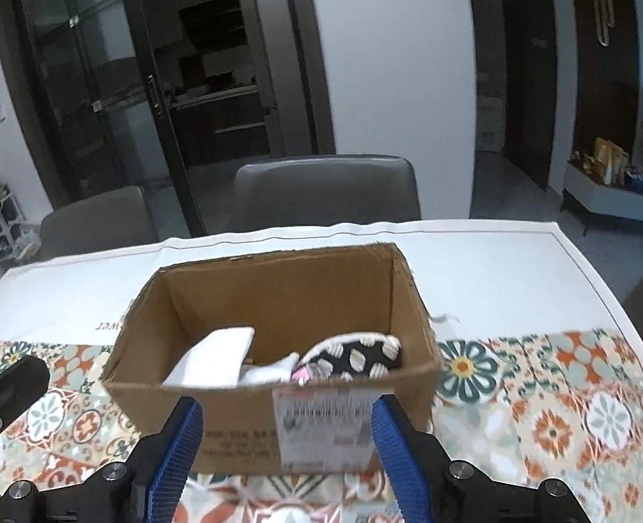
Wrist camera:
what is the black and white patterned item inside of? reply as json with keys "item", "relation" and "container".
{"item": "black and white patterned item", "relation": "in", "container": "cardboard box"}
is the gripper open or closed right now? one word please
open
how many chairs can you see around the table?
two chairs
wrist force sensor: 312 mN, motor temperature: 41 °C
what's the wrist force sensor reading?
312 mN
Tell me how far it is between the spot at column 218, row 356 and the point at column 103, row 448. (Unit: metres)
Measured in 3D, the distance from the spot at column 218, row 356 to the point at column 103, row 448 is 0.204 meters.
